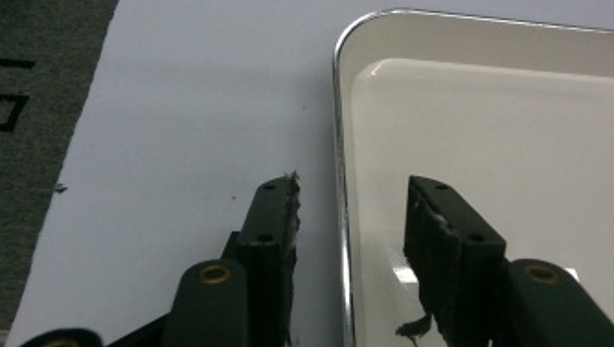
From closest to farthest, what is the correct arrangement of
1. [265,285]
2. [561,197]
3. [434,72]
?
[265,285] < [561,197] < [434,72]

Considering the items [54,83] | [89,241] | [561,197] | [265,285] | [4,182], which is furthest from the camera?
[54,83]

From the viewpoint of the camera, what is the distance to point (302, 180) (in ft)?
0.437

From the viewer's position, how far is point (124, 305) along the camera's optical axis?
110mm

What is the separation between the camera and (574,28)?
0.513ft

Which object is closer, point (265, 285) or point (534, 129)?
point (265, 285)

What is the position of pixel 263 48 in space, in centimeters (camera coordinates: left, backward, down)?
(1.7, -15.8, -4.9)

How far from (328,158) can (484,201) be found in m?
0.056

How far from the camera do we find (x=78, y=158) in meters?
0.131

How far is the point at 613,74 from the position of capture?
6.72 inches

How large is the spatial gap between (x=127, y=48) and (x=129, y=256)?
0.270 ft

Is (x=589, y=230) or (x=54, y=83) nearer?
(x=589, y=230)

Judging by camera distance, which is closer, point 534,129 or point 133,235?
point 133,235

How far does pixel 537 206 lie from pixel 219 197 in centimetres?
11.0

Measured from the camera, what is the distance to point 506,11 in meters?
0.184

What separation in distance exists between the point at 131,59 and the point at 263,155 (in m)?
0.064

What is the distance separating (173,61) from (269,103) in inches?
1.58

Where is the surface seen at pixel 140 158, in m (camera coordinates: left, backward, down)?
(0.054, -0.132, -0.005)

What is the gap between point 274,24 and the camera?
16.4cm

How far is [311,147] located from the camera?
0.456ft

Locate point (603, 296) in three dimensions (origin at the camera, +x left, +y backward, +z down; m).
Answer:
(-0.097, -0.125, 0.040)

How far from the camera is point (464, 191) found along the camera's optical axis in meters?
0.138

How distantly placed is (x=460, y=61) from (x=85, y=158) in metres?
0.146
